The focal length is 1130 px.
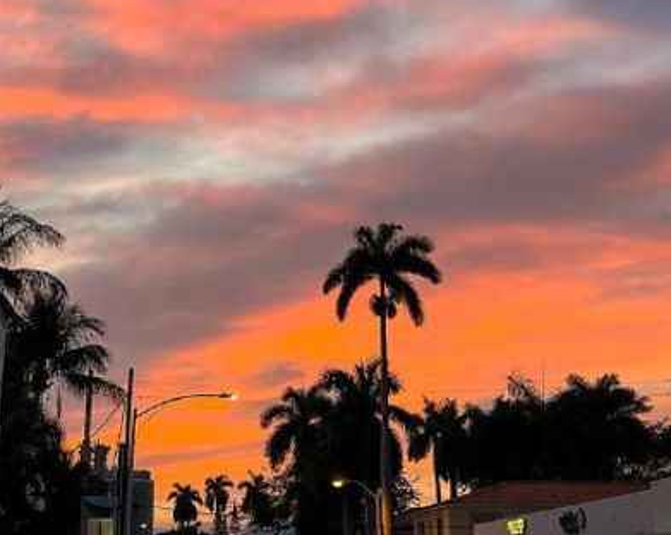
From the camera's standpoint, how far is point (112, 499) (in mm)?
38518

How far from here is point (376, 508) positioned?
2976 inches

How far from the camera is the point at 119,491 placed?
41.1 m

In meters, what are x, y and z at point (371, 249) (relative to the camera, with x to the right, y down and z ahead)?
(2.09, -1.01, 66.50)

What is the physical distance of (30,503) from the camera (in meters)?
50.2

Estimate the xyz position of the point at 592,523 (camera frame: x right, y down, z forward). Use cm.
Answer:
(1030, 1029, 4502)

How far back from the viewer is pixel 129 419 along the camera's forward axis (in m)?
42.4

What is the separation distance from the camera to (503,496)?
66.2 metres

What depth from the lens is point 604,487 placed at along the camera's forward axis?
6348 cm

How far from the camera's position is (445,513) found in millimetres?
69455

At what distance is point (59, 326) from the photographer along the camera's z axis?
5054 cm
